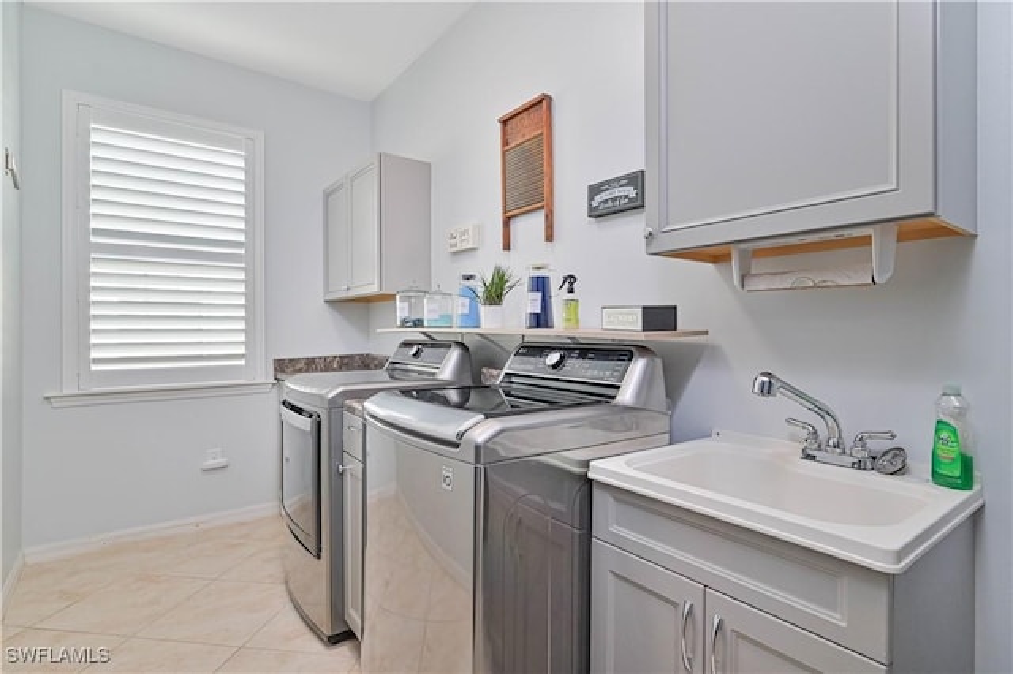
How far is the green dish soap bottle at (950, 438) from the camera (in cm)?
112.5
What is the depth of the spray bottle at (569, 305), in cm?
192.4
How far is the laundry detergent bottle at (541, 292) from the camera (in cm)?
207.2
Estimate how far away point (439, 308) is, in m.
2.64
